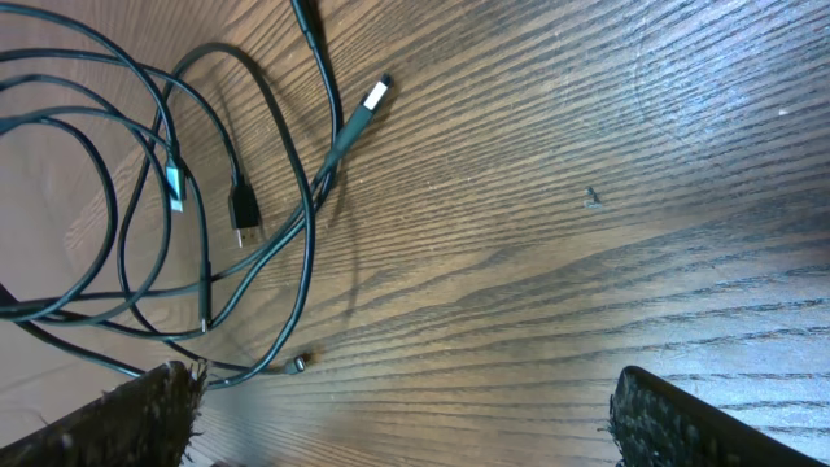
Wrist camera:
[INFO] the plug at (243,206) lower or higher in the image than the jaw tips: higher
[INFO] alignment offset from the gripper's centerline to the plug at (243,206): 11.4 centimeters left, 3.1 centimeters down
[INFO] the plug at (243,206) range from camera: 28.2 centimeters
